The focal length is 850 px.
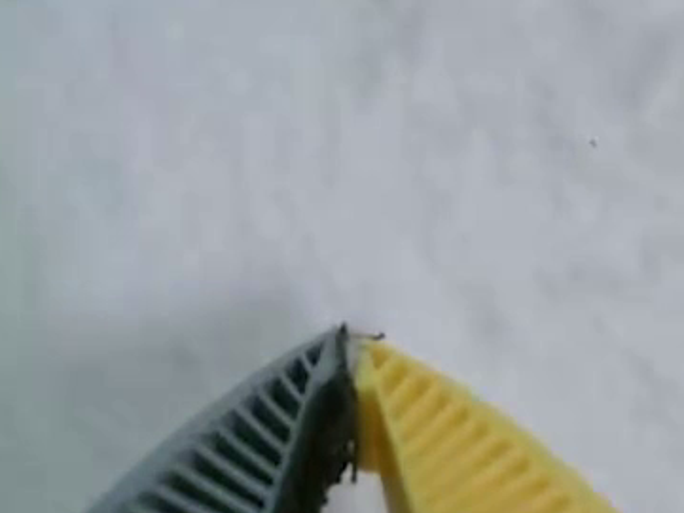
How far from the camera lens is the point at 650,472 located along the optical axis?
0.133 m

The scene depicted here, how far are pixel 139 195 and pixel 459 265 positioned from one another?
0.055 m

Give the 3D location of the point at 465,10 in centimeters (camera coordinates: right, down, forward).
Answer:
(2.1, -4.2, 14.3)

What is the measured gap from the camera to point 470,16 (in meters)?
0.143

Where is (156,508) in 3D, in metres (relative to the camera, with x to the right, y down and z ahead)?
(-0.020, 0.027, 0.095)

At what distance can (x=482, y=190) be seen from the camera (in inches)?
5.52

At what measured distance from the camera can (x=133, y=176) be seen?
0.149m

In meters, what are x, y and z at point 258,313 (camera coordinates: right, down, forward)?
(-0.014, 0.009, 0.144)

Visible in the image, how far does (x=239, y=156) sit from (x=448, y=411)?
0.060 m

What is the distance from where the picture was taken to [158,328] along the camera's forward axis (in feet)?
0.478

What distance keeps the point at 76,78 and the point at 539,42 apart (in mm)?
80

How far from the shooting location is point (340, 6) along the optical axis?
146mm

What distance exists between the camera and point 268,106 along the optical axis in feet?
0.481

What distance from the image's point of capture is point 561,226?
13.8cm

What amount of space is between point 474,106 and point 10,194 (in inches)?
3.16

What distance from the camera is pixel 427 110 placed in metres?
0.143

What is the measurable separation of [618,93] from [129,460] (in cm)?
10.1

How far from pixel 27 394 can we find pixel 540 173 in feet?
0.303
